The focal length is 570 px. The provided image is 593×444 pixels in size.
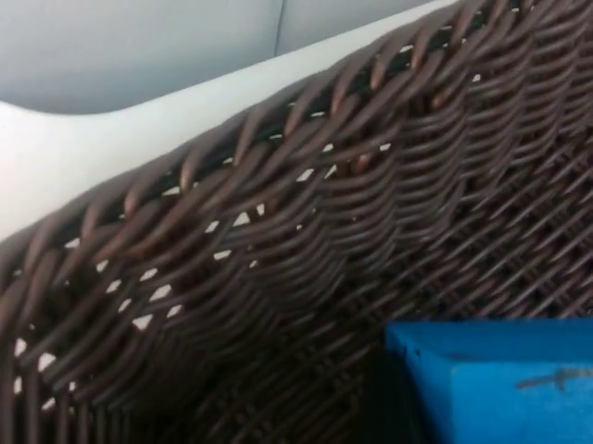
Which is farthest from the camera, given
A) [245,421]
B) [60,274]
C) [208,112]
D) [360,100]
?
[208,112]

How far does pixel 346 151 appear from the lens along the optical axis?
0.408 ft

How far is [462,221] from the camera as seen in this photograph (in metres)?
0.18

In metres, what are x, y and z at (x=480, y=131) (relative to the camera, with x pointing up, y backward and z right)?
(0.028, -0.157, 0.049)

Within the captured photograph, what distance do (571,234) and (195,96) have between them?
13.2cm

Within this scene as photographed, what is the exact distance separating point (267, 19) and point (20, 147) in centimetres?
10.6

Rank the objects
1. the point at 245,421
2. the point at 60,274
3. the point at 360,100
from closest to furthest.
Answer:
the point at 60,274, the point at 360,100, the point at 245,421

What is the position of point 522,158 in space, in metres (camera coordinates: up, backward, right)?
(0.024, -0.184, 0.071)

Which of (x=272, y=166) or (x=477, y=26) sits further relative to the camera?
(x=477, y=26)

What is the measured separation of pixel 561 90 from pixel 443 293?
7.1 centimetres

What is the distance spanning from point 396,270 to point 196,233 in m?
0.07

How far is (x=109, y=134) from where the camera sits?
0.19 metres

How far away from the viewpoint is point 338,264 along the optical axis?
158 millimetres

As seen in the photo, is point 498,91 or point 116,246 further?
point 498,91

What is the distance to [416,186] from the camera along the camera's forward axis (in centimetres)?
15.4

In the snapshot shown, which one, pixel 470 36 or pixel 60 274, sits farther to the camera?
pixel 470 36

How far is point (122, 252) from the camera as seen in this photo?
10.5 cm

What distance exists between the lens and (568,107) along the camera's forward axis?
0.617ft

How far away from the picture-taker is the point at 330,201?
5.33 inches

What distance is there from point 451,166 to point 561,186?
5.1 centimetres

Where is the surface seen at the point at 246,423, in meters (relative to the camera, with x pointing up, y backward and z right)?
(-0.049, -0.146, -0.014)

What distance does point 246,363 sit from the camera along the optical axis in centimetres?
15.0

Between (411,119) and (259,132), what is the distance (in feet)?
0.13
